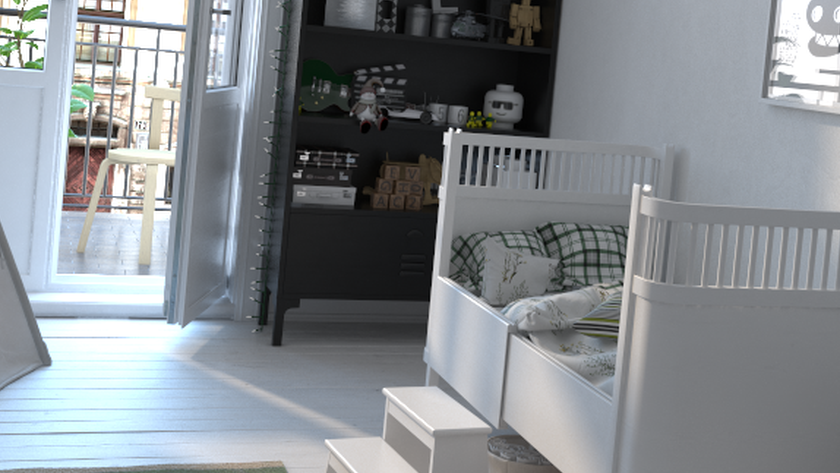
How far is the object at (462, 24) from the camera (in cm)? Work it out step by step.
Edge pixels: (408, 21), (506, 27)
Real size ≈ 34.9 cm
Size in the image = √((506 − 408)² + (27 − 21)²) = 98 px
Focal length ≈ 1300 px
Distance = focal length × real size / size in the image = 1300 × 34.9 / 98 = 463.0 cm
